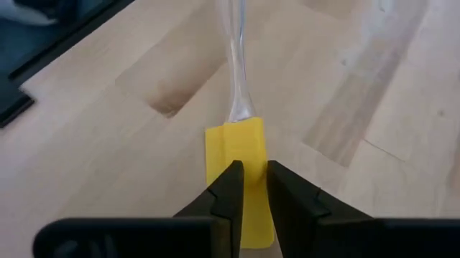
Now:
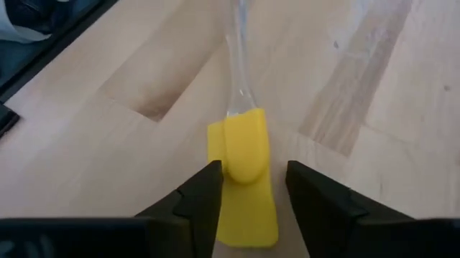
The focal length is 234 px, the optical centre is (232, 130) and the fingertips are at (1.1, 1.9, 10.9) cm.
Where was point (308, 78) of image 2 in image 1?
[315, 91]
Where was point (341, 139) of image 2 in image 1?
[342, 151]
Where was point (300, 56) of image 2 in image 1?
[309, 69]
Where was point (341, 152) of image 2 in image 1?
[341, 163]
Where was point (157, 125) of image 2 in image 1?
[168, 122]
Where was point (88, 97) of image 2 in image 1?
[101, 87]
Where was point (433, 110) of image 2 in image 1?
[426, 131]
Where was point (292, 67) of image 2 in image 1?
[301, 80]
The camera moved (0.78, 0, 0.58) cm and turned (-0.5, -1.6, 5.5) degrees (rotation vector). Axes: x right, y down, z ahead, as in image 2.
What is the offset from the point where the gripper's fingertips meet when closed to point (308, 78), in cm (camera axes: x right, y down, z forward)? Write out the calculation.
Match in image 1: (315, 91)
Lens distortion: small
With the camera's turn undone = (315, 91) rotated by (0.5, 1.6, -5.5) degrees = (318, 80)
Parallax in x = 318 - 308 = 10 px
Pixels from centre = 318 - 232 = 86 px
Depth = (focal length * move right - pixels from centre * move ahead) / parallax = (234 * 0.78 - 86 * 0.58) / 10 = (182.52 - 49.88) / 10 = 132.64 / 10 = 13.3 cm
Right of the camera = (x - centre x) * depth / focal length = (308 - 232) * 13.3 / 234 = 4.3 cm
Down from the camera = (y - centre y) * depth / focal length = (78 - 130) * 13.3 / 234 = -3.0 cm
Offset = (right, down, depth) - fingertips = (4.3, -3.0, 13.3) - (1.1, 1.9, 10.9) = (3.2, -4.9, 2.4) cm
Is that point where the fingertips would close? no
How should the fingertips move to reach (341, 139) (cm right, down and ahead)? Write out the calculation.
Match in image 1: (342, 151)
Lens distortion: small
With the camera's turn undone = (342, 151) rotated by (0.5, 1.6, -5.5) degrees = (351, 138)
Parallax in x = 351 - 341 = 10 px
Pixels from centre = 351 - 232 = 119 px
Depth = (focal length * move right - pixels from centre * move ahead) / parallax = (234 * 0.78 - 119 * 0.58) / 10 = (182.52 - 69.02) / 10 = 113.5 / 10 = 11.3 cm
Right of the camera = (x - centre x) * depth / focal length = (341 - 232) * 11.3 / 234 = 5.3 cm
Down from the camera = (y - centre y) * depth / focal length = (139 - 130) * 11.3 / 234 = 0.4 cm
Offset = (right, down, depth) - fingertips = (5.3, 0.4, 11.3) - (1.1, 1.9, 10.9) = (4.2, -1.5, 0.4) cm
Is that point where the fingertips would close? maybe
